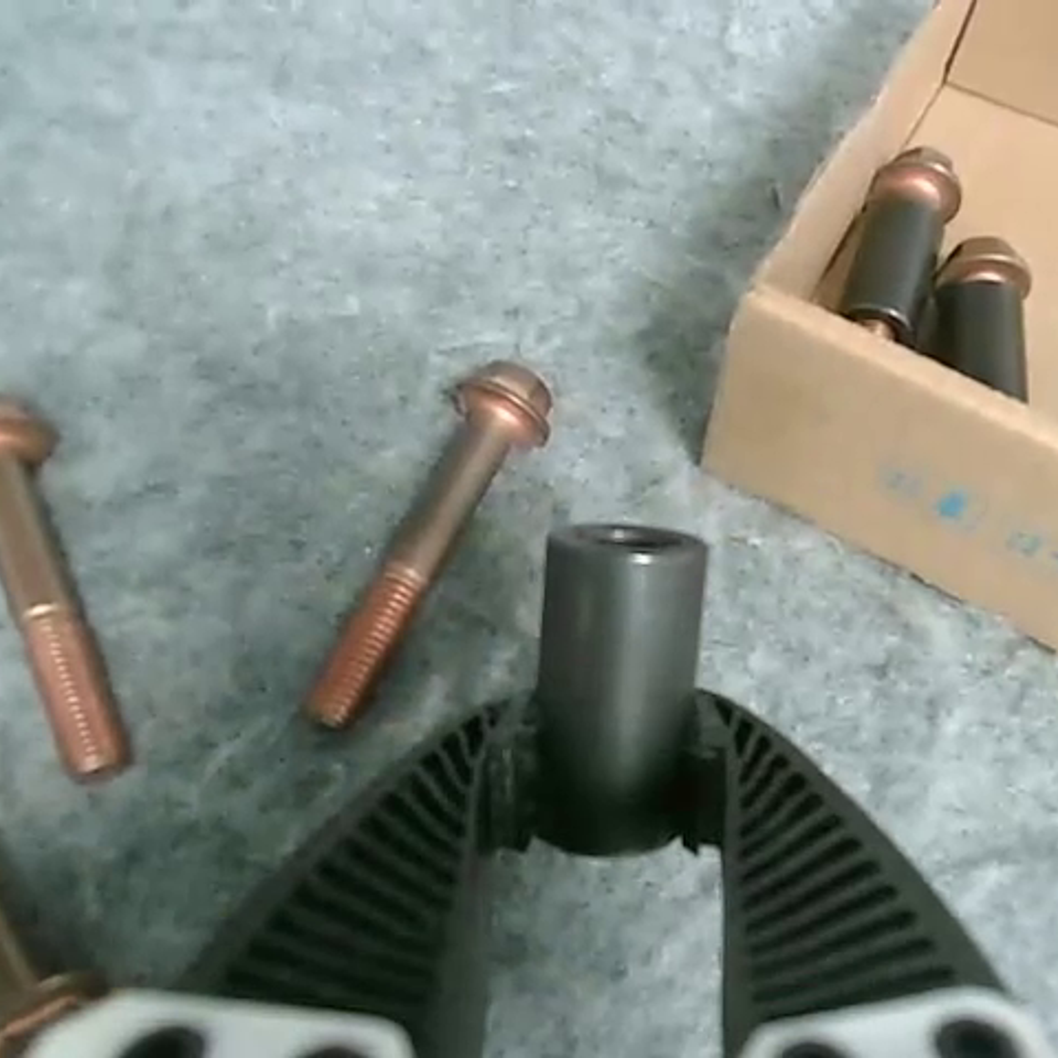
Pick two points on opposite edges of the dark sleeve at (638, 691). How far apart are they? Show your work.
Actual size ≈ 1.9 cm
Endpoints: (539, 684), (693, 695)
Apparent size = √((693 − 539)² + (695 − 684)²) = 154 px
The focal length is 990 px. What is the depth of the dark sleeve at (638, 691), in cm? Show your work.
Depth = focal length × actual size ÷ apparent size = 990 × 1.9 ÷ 154 = 12.2 cm
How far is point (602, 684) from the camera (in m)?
0.117
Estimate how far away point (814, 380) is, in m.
0.161
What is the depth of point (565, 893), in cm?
15.9
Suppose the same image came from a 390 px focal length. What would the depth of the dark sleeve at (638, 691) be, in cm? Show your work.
Depth = focal length × actual size ÷ apparent size = 390 × 1.9 ÷ 154 = 4.8 cm
